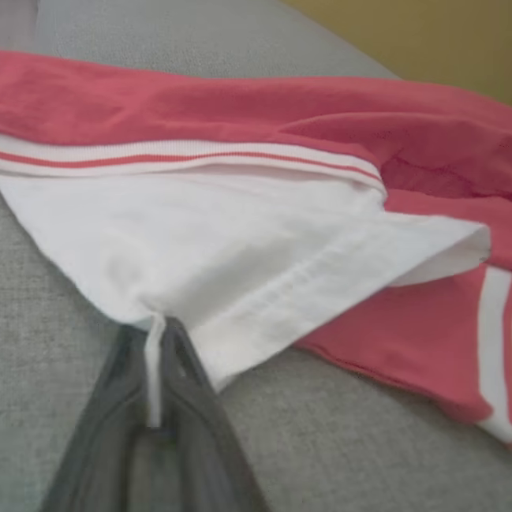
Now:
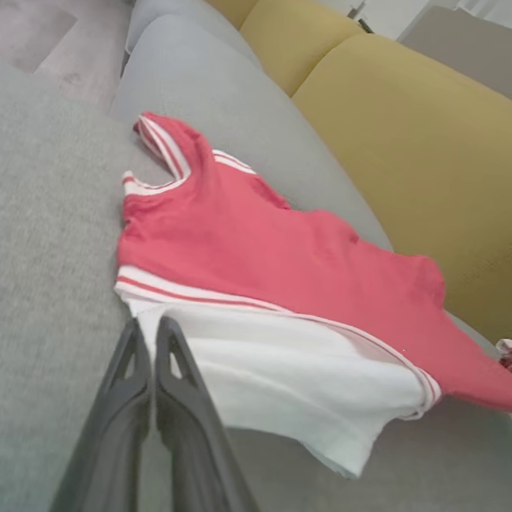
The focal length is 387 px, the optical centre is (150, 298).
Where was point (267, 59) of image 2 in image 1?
out of view
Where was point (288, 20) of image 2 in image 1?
out of view
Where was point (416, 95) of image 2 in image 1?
out of view
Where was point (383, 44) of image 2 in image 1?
out of view
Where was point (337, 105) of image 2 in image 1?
out of view
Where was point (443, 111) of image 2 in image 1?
out of view
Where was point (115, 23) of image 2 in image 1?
out of view
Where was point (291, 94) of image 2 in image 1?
out of view
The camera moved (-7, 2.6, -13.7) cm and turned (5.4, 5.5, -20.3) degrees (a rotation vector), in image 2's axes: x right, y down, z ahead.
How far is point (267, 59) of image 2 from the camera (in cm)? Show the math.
In image 1: out of view, so can't triangulate
Depth by eye ≈ 175.2 cm
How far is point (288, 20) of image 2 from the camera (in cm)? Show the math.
In image 1: out of view, so can't triangulate
Depth by eye ≈ 174.7 cm
